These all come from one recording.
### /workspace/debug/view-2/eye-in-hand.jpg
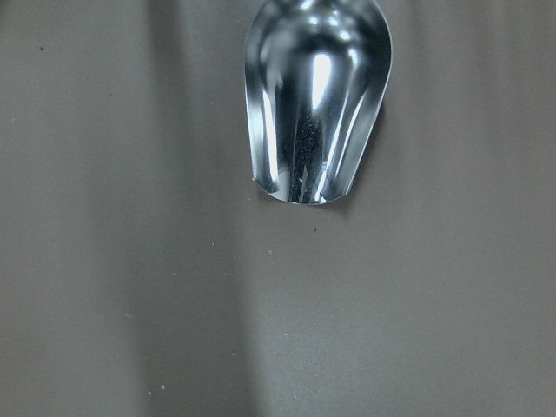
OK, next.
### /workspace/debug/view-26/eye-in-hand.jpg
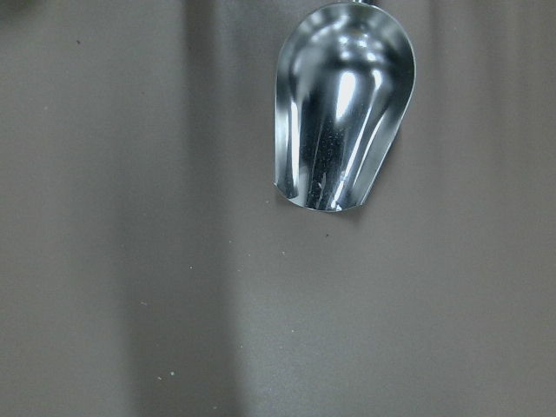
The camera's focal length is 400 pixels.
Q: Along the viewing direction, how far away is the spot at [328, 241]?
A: 322 mm
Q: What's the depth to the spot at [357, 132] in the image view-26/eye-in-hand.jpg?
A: 302 mm
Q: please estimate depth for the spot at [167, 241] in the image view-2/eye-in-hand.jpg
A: 306 mm
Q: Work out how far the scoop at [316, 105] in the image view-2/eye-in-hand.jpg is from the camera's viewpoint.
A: 282 mm
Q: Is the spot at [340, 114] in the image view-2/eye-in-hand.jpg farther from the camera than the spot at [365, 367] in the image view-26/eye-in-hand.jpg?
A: Nope
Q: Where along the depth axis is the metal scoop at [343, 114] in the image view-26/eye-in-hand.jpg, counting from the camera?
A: 300 mm
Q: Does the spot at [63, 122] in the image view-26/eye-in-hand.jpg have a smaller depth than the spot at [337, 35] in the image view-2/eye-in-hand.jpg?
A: Nope
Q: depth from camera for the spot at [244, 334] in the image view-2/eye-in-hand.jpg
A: 305 mm
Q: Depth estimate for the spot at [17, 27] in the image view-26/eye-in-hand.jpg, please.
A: 318 mm
